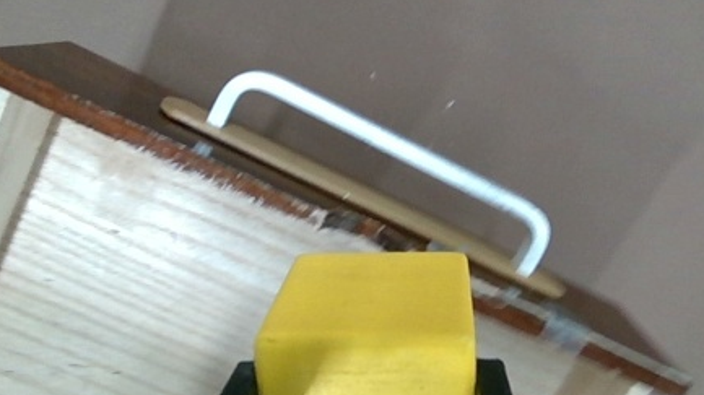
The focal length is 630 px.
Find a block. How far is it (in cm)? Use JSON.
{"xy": [366, 381], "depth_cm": 14.2}
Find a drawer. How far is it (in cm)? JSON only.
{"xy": [130, 291], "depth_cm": 32.1}
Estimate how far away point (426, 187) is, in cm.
44.2
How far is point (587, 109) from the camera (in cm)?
43.0
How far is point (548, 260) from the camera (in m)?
0.464
